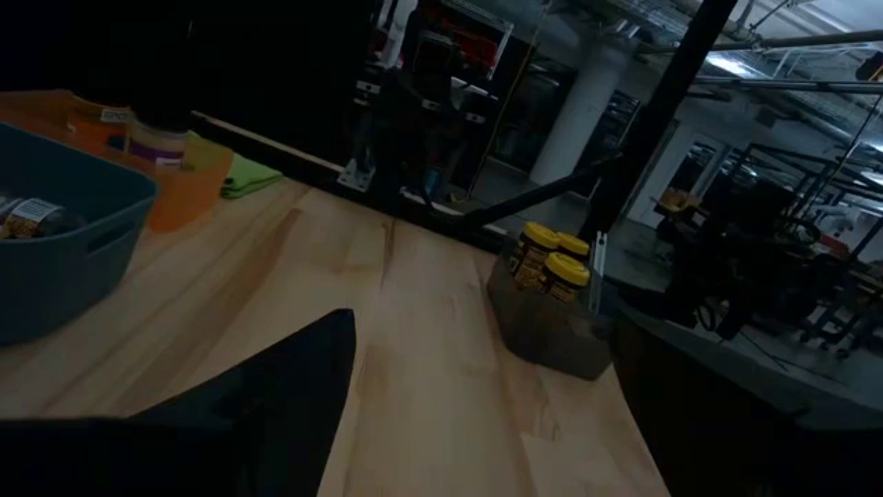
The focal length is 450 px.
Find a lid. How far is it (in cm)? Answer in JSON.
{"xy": [562, 264], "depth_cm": 48.4}
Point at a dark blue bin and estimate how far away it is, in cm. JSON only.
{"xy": [62, 269], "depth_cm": 26.0}
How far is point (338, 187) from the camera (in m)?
0.74
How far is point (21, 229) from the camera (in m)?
0.30
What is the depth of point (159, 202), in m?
0.43
